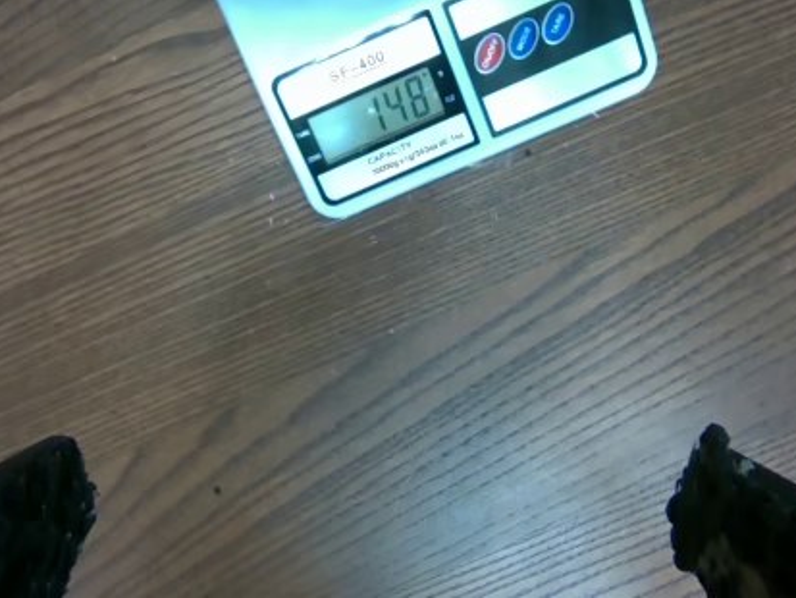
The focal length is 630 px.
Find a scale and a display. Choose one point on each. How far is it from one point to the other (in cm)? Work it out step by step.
Scale: pixel (438, 22), depth: about 24.4 cm
Display: pixel (399, 105), depth: about 25.2 cm
Offset across the image: about 3.4 cm
Depth offset = 25.2 - 24.4 = 0.8 cm
Total distance = sqrt(offset across the image^2 + depth offset^2) = sqrt(3.4^2 + 0.8^2) = 3.5 cm
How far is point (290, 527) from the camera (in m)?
0.304
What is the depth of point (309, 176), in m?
0.258
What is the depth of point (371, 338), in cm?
28.8
